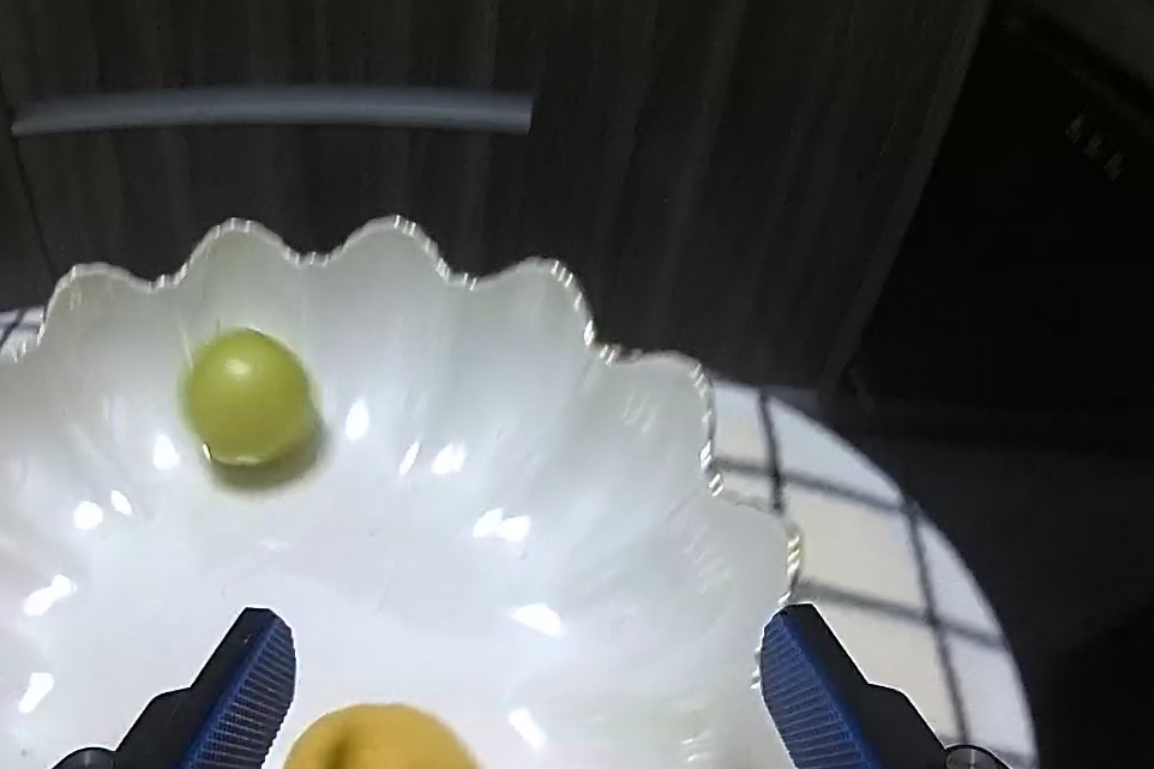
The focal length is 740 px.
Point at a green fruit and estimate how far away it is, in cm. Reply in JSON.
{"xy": [245, 383], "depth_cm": 22.8}
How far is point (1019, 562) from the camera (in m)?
0.496
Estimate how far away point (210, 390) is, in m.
0.228
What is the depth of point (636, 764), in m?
0.185
